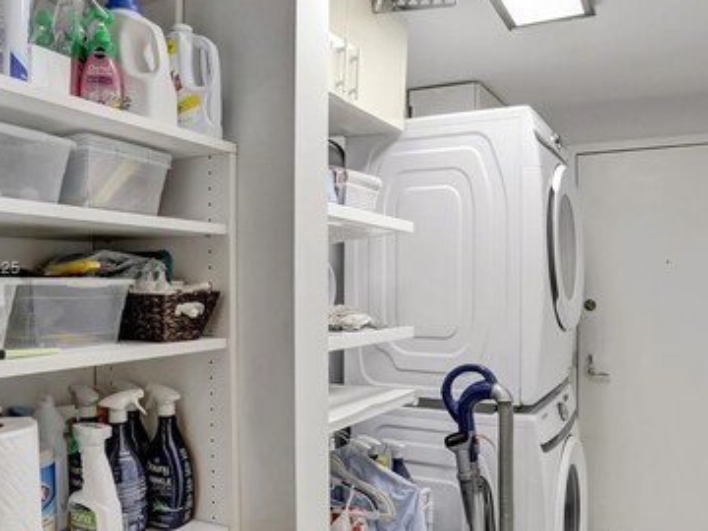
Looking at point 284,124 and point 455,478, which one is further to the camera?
point 455,478

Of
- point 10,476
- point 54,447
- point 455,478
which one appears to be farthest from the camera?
point 455,478

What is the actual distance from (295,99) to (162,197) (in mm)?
330

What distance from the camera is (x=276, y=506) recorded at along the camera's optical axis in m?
1.10

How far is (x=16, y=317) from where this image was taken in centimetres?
91

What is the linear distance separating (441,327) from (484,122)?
72cm

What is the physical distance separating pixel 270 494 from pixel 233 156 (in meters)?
0.62

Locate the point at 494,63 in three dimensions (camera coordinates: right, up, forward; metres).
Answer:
(0.65, 0.92, 2.73)

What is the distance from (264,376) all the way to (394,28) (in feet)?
4.74

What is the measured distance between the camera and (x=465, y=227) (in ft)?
6.86

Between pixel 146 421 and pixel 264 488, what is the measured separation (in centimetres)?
28

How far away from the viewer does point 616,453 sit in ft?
10.8

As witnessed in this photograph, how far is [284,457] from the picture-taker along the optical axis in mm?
1095

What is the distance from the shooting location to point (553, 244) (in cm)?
206

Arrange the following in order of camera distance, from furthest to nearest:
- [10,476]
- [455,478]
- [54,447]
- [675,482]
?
1. [675,482]
2. [455,478]
3. [54,447]
4. [10,476]

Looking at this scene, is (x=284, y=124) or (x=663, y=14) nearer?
(x=284, y=124)

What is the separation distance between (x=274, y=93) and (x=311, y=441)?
64 centimetres

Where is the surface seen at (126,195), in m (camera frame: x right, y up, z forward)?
(-0.38, 0.12, 1.06)

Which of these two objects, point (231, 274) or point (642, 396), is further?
point (642, 396)

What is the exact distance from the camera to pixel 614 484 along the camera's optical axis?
10.9 feet

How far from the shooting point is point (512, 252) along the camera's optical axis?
6.54 feet

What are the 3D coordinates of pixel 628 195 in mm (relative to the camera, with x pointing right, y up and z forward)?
(1541, 390, 3291)

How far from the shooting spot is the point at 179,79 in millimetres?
1084
